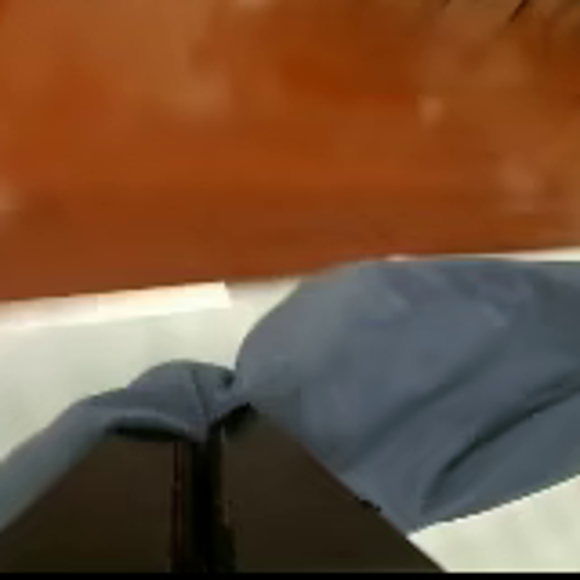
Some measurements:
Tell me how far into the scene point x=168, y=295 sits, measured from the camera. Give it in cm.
~82.4 cm

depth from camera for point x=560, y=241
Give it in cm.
~128.1 cm

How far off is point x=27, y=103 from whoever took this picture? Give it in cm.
~87.7 cm

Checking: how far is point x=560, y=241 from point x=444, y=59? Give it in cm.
~39.4 cm

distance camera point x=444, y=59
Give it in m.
~1.479 m

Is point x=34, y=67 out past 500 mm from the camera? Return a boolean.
True

